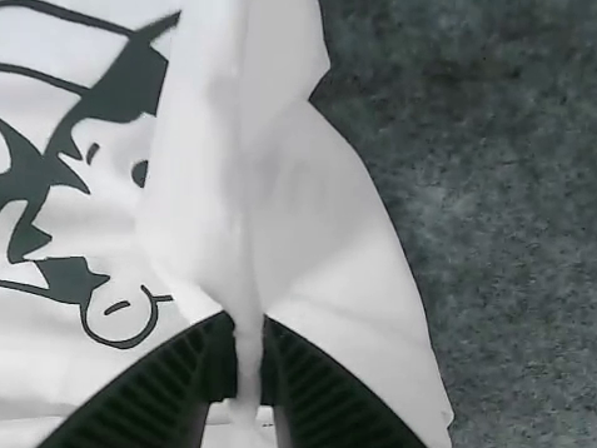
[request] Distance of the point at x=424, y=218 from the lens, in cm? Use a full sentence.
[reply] The point at x=424, y=218 is at a depth of 19.1 cm.
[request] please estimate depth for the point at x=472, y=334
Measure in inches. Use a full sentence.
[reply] The estimated depth of the point at x=472, y=334 from the camera is 8.3 in.
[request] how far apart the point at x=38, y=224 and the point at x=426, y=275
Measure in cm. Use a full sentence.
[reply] In the real scene, the point at x=38, y=224 and the point at x=426, y=275 are separated by 13.3 cm, point to point.
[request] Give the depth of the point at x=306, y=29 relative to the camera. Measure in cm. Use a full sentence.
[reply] The distance from the camera to the point at x=306, y=29 is 15.6 cm.
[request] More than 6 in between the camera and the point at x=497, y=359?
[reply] Yes.
